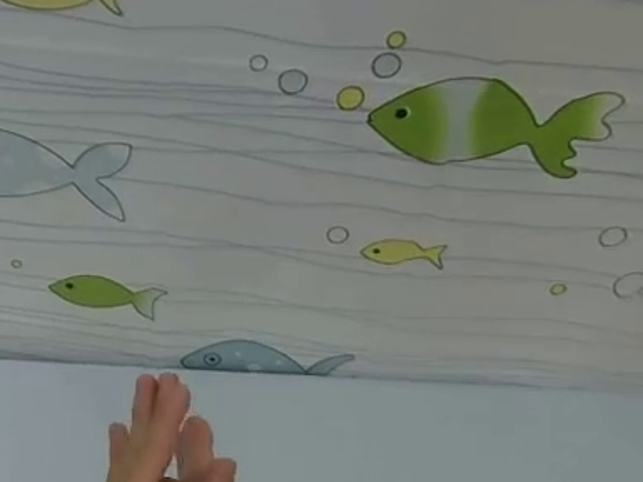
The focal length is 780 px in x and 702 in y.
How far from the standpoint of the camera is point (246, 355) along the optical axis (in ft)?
2.397

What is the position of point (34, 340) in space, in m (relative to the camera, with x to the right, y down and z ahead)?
(-0.262, 0.099, 0.692)

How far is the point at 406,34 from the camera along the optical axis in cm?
58.4

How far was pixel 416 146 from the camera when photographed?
2.072ft

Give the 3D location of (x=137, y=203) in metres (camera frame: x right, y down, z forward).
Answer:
(-0.145, -0.036, 0.630)

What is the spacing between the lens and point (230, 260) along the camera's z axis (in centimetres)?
67.2

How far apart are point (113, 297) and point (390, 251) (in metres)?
0.236

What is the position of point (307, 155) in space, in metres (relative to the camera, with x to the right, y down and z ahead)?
(-0.013, -0.070, 0.626)

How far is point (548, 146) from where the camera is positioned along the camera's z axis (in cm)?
65.8

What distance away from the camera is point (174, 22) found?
1.819ft

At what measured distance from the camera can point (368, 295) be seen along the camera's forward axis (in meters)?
0.711

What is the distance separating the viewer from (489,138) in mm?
643

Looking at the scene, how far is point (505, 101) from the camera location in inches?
24.74
